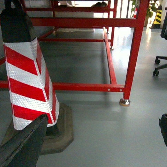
1. Let me know the depth of the spot at (29, 128). I need it in cm.
From the lens, the spot at (29, 128) is about 8.4 centimeters away.
2. I'd like the distance from the camera to the spot at (17, 96). I need it in cm.
The distance from the camera to the spot at (17, 96) comes out to 62.2 centimeters.
3. Find the depth of the spot at (51, 138). I need it in cm.
Along the camera's viewing axis, the spot at (51, 138) is 72.6 centimeters out.
4. Quick sanity check: the spot at (37, 75) more than 80 centimeters out from the camera?
nope
5. Guess how far the spot at (111, 116) is from the lens. I need it in cm.
The spot at (111, 116) sits 90.4 centimeters from the camera.
6. Pick the farther one: the spot at (151, 73) or the spot at (8, 127).
Between the spot at (151, 73) and the spot at (8, 127), the one lying at greater depth is the spot at (151, 73).
